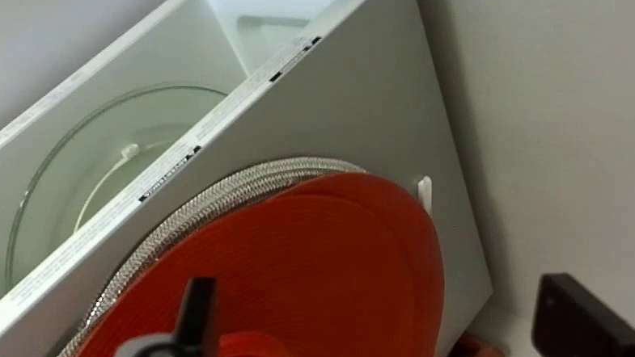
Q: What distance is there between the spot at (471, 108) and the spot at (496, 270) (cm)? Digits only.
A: 24
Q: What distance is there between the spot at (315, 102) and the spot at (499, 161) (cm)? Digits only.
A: 25
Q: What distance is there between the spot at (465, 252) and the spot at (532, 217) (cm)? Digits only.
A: 8
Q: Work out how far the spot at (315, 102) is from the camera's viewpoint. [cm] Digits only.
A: 45
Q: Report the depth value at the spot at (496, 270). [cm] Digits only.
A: 74
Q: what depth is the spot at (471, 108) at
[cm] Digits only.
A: 59
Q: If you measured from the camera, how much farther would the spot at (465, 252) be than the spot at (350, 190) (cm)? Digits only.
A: 20
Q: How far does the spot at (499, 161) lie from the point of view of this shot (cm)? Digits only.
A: 62
